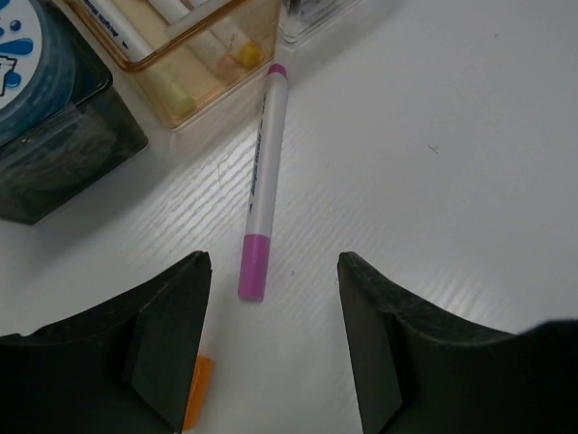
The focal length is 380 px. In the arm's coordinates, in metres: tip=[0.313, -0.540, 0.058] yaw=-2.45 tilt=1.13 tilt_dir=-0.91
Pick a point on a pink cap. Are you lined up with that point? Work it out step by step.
Pink cap: at (256, 247)
Going straight down, the gripper lands at: (270, 268)
Error right in the image ≈ -0.007 m
Error up in the image ≈ 0.009 m
Image right, in the arm's axes = (cos(yaw), sin(yaw)) = (cos(-2.45), sin(-2.45)) = (-0.770, -0.638)
Image up, in the arm's axes = (-sin(yaw), cos(yaw)) = (0.638, -0.770)
Move = error right * image right + error up * image up = -0.007 * (-0.770, -0.638) + 0.009 * (0.638, -0.770) = (0.011, -0.002) m
New position = tip + move = (0.313, -0.540) + (0.011, -0.002) = (0.324, -0.542) m
Length of the move = sqrt(0.011^2 + (-0.002)^2) = 0.011 m
Lined up (within 0.02 m)? 0.011 < 0.02, so yes
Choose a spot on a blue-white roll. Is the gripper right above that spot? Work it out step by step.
Blue-white roll: at (24, 54)
Going straight down, the gripper lands at: (270, 268)
Error right in the image ≈ -0.084 m
Error up in the image ≈ 0.063 m
Image right, in the arm's axes = (cos(yaw), sin(yaw)) = (cos(-2.45), sin(-2.45)) = (-0.770, -0.638)
Image up, in the arm's axes = (-sin(yaw), cos(yaw)) = (0.638, -0.770)
Move = error right * image right + error up * image up = -0.084 * (-0.770, -0.638) + 0.063 * (0.638, -0.770) = (0.105, 0.005) m
New position = tip + move = (0.313, -0.540) + (0.105, 0.005) = (0.418, -0.535) m
Length of the move = sqrt(0.105^2 + 0.005^2) = 0.105 m
Lined up (within 0.02 m)? 0.105 >= 0.02, so no
